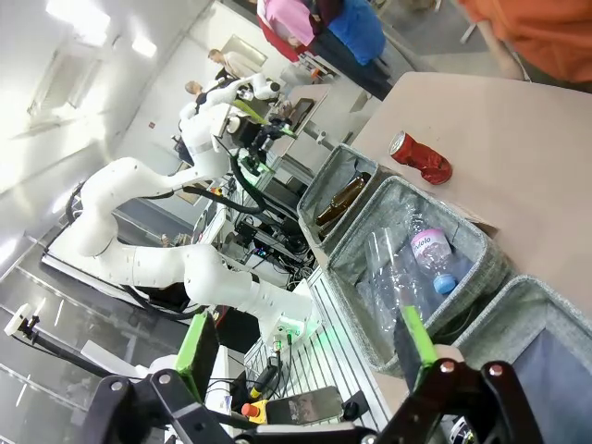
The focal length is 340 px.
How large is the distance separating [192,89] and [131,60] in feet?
5.36

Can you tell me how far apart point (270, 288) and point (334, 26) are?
1.65 m

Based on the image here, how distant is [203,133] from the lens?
0.81m

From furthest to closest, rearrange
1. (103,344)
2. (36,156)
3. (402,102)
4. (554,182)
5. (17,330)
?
1. (103,344)
2. (36,156)
3. (402,102)
4. (17,330)
5. (554,182)

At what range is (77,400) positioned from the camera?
7.328 feet

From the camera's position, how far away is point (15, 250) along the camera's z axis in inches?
103.93

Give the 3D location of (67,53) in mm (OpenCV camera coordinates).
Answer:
(-1828, -1395, 1957)

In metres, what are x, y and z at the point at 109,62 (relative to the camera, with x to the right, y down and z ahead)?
(-1.958, -1.737, 2.822)

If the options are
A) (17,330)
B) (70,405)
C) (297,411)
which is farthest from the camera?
(70,405)

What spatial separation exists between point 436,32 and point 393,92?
105.22 inches

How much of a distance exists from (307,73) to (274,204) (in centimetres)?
213.5

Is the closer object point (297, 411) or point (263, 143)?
point (297, 411)

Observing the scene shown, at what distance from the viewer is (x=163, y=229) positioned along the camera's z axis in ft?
17.05

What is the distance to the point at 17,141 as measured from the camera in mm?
1946

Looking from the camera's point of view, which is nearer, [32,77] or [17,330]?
[17,330]

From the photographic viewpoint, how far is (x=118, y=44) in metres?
2.80

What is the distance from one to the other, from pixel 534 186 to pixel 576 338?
24.6 centimetres

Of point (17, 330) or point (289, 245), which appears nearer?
point (17, 330)

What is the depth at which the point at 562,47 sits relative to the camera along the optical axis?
0.35m

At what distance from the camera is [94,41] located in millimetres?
2243

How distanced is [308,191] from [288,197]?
5.716ft

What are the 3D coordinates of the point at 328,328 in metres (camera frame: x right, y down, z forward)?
(0.088, 0.278, 0.907)

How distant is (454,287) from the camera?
0.45 m
